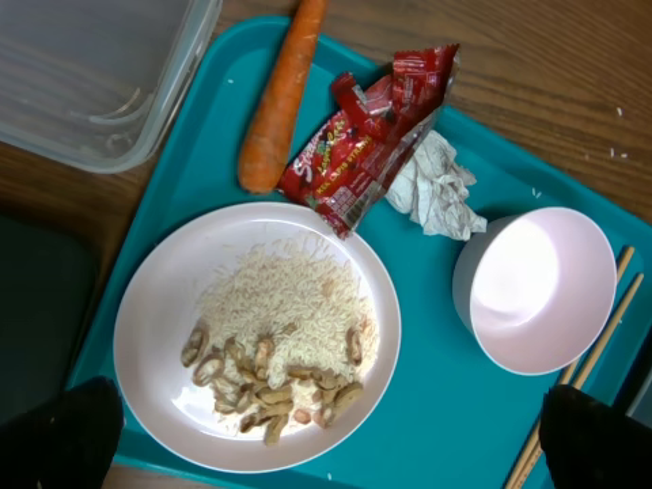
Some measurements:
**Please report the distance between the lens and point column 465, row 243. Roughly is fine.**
About 33 cm.

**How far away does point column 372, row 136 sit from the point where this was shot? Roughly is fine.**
About 28 cm.

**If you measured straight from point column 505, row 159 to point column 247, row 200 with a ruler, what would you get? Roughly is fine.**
About 19 cm.

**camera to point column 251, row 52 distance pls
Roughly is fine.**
About 28 cm.

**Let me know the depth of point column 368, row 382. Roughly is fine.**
About 32 cm.

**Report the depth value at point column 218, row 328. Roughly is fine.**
About 29 cm.

